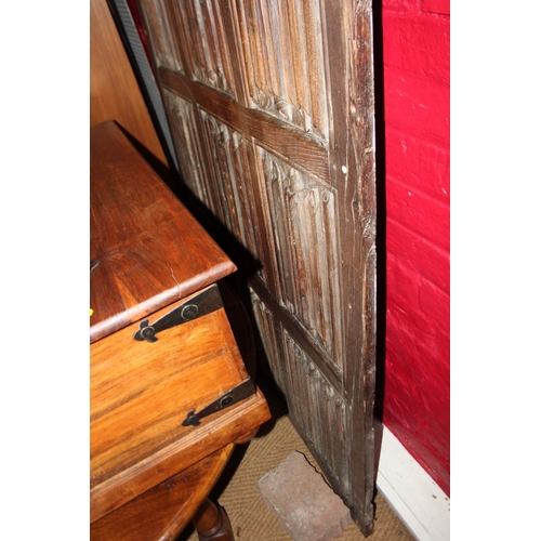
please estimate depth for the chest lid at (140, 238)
98.1 centimeters, roughly.

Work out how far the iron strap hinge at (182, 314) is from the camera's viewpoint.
Roughly 88.8 centimeters.

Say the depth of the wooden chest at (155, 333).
It's about 88.3 centimeters away.

